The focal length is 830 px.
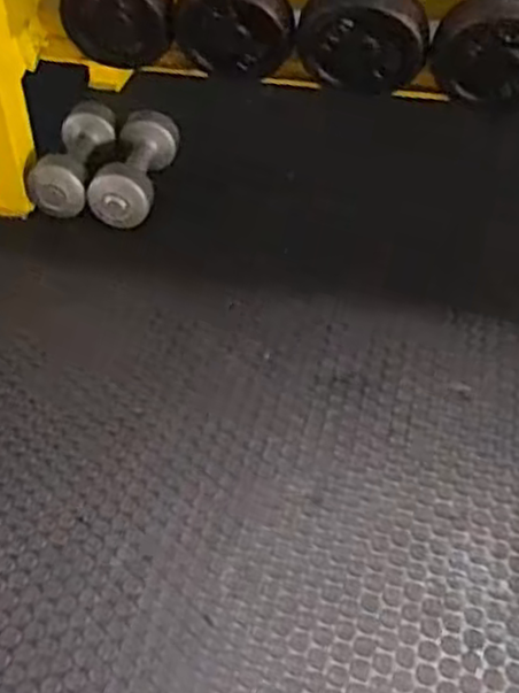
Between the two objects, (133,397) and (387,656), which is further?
(133,397)

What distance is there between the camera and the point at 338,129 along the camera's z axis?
107.8 cm

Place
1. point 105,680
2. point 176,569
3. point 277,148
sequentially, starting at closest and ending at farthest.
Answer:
point 105,680 < point 176,569 < point 277,148

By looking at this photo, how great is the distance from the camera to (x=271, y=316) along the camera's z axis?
1.099m

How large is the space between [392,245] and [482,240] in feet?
0.379

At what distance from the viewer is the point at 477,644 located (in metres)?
0.797

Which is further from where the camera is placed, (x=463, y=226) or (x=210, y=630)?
(x=463, y=226)

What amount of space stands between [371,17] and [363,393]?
1.470 ft

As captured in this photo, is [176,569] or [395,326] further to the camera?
[395,326]

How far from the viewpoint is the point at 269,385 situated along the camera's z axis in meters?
1.010

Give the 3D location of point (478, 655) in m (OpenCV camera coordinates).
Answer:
(0.197, 0.279, 0.788)

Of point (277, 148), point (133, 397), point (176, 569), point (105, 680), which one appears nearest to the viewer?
point (105, 680)

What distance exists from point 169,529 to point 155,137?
65.3cm

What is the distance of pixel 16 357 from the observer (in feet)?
3.470

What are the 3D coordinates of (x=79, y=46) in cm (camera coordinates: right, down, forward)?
(-24.8, -41.5, 111.6)

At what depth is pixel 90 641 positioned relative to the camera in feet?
2.607

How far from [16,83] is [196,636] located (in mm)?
767

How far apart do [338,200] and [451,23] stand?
263mm

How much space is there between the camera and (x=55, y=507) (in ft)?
2.934

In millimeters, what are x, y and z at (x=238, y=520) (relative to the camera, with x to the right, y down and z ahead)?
(-23, 181, 886)

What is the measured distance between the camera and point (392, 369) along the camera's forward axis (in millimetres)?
1034

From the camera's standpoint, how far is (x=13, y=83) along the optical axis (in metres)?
1.117

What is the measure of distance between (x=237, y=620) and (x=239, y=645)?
0.96 inches
